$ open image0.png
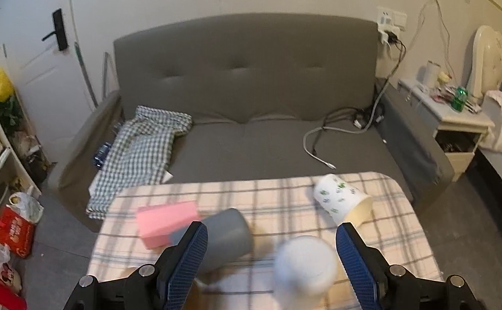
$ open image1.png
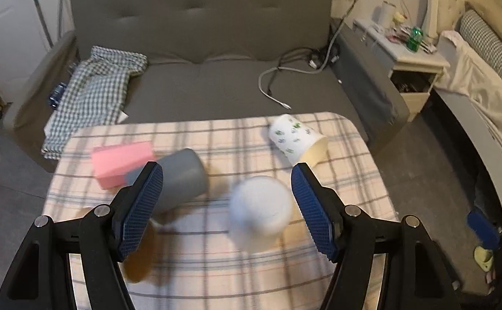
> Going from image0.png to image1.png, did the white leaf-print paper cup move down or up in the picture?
up
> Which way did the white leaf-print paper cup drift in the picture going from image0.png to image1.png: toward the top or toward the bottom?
toward the top
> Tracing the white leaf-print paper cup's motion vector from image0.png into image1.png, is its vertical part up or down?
up
